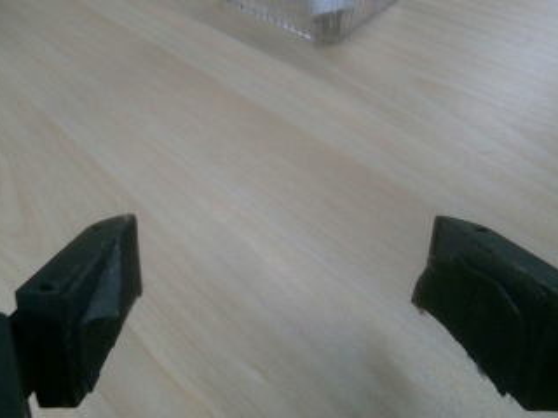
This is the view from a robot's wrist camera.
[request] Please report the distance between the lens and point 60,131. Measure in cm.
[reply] Point 60,131 sits about 19.7 cm away.
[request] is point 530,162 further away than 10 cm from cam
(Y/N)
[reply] Y
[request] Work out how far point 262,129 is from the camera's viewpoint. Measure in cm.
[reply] Looks like 18.9 cm.
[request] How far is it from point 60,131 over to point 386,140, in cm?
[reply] 17.0 cm
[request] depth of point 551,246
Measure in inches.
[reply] It's roughly 5.9 in from the lens.
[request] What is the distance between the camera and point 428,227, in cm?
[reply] Close to 15.6 cm.
